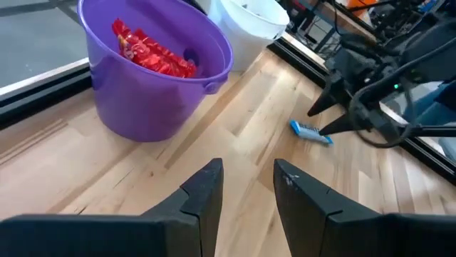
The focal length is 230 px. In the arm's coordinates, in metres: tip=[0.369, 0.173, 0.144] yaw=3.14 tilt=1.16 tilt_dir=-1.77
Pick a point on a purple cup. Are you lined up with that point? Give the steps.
Purple cup: pixel (153, 71)
Spot straight below the gripper: below the picture
Error right in the picture: about -0.061 m
Error up in the picture: about 0.094 m
Picture right, in the arm's axes = (cos(yaw), sin(yaw)) = (cos(3.14), sin(3.14)) = (-1.000, 0.002)
Picture up, in the arm's axes = (-sin(yaw), cos(yaw)) = (-0.002, -1.000)
Move = error right * picture right + error up * picture up = -0.061 * (-1.000, 0.002) + 0.094 * (-0.002, -1.000) = (0.061, -0.094) m
Target = tip + move = (0.369, 0.173) + (0.061, -0.094) = (0.430, 0.079) m
Length of the move = sqrt(0.061^2 + (-0.094)^2) = 0.112 m
Lined up (within 0.02 m)? 0.112 >= 0.02, so no
